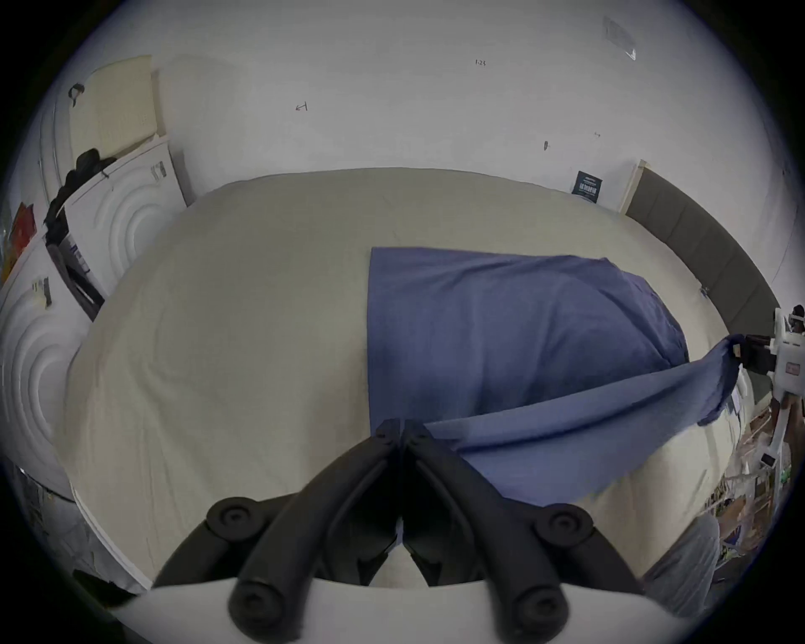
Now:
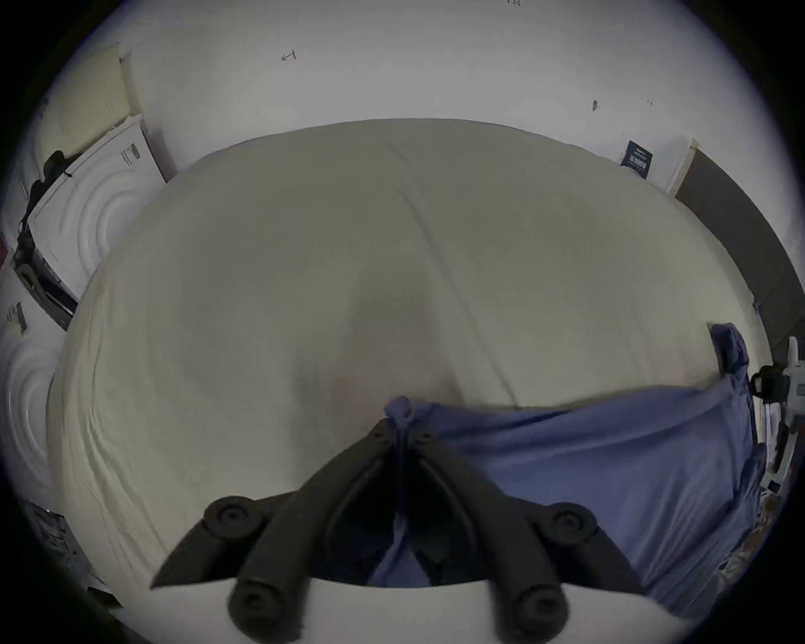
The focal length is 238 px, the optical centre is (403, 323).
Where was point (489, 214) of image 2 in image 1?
[441, 241]
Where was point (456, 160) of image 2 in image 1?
[426, 207]
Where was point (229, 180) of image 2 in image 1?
[263, 211]
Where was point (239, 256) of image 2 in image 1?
[299, 260]
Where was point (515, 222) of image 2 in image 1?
[456, 244]
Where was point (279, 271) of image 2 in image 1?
[329, 267]
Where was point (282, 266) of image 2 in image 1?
[330, 265]
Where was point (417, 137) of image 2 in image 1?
[400, 188]
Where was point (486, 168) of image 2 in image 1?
[445, 212]
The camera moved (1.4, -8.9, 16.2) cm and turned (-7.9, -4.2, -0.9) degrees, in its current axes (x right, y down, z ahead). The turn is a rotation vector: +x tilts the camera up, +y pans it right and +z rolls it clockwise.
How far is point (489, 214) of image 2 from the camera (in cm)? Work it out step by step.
Same point in image 1: (441, 241)
Lens distortion: too large to triangulate
Depth ≈ 20.3 cm
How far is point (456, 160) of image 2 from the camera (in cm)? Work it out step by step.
Same point in image 1: (426, 207)
Lens distortion: too large to triangulate
Depth ≈ 28.7 cm
